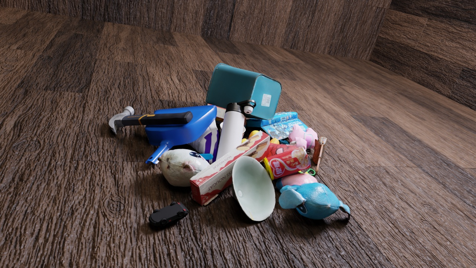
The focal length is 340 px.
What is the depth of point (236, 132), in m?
1.004
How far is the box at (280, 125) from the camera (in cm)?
139.6
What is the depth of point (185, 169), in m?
0.898
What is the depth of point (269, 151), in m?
1.046
